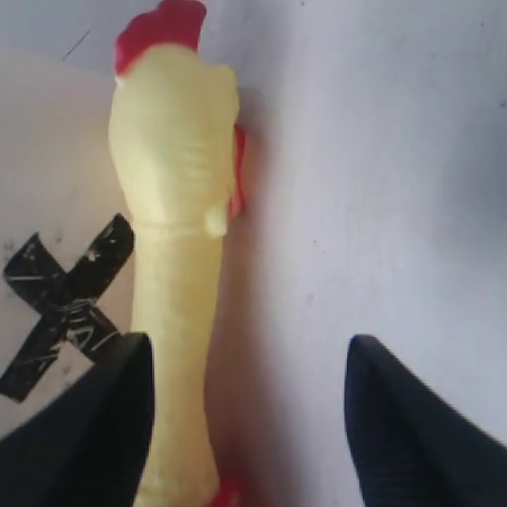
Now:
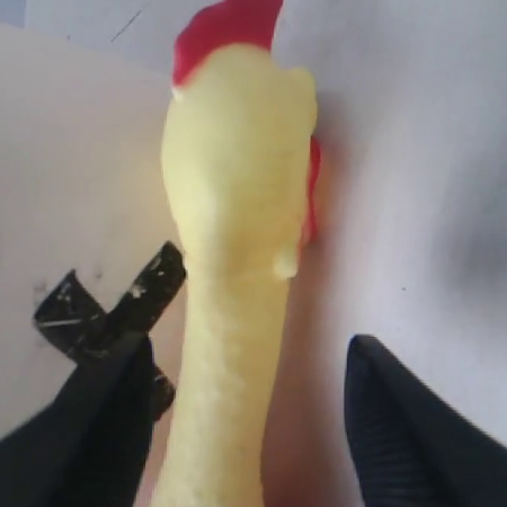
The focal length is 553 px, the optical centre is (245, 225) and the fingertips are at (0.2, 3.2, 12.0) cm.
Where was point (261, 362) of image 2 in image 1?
[202, 305]
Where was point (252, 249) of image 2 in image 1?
[188, 209]
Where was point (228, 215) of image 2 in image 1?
[166, 180]
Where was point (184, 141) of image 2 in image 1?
[127, 120]
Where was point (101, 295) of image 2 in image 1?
[61, 257]
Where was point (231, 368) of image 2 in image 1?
[175, 310]
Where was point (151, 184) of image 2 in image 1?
[101, 164]
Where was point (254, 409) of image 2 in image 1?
[196, 344]
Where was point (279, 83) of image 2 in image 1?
[205, 76]
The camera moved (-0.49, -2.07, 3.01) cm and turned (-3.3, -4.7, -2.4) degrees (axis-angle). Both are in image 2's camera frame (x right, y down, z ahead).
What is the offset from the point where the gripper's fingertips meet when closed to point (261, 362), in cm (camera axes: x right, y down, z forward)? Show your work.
Match in image 1: (202, 305)
Lens distortion: small
Corrected for the turn = (202, 305) rotated by (3.3, 4.7, 2.4) degrees = (245, 272)
Shift in y = 272 − 362 = -90 px
Pixels from centre = 272 − 225 = 47 px
Depth = (focal length × move down − pixels from centre × move ahead) / shift = (553 × (-2.07) − 47 × 3.01) / (-90) = (-1144.71 − 141.47) / (-90) = -1286.18 / (-90) = 14.3 cm
Right of the camera = (x − centre x) × depth / focal length = (261 − 245) × 14.3 / 553 = 0.4 cm
Down from the camera = (y − centre y) × depth / focal length = (362 − 225) × 14.3 / 553 = 3.5 cm
Offset = (right, down, depth) − fingertips = (0.4, 3.5, 14.3) − (0.2, 3.2, 12.0) = (0.2, 0.3, 2.3) cm
Between the fingers? no
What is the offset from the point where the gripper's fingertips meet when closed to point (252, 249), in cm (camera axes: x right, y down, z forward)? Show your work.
Match in image 1: (188, 209)
Lens distortion: small
Corrected for the turn = (188, 209) rotated by (3.3, 4.7, 2.4) degrees = (235, 176)
Shift in y = 176 − 249 = -73 px
Pixels from centre = 176 − 225 = -49 px
Depth = (focal length × move down − pixels from centre × move ahead) / shift = (553 × (-2.07) − (-49) × 3.01) / (-73) = (-1144.71 − (-147.49)) / (-73) = -997.22 / (-73) = 13.7 cm
Right of the camera = (x − centre x) × depth / focal length = (252 − 245) × 13.7 / 553 = 0.2 cm
Down from the camera = (y − centre y) × depth / focal length = (249 − 225) × 13.7 / 553 = 0.6 cm
Offset = (right, down, depth) − fingertips = (0.2, 0.6, 13.7) − (0.2, 3.2, 12.0) = (0.0, -2.6, 1.7) cm
Between the fingers? no
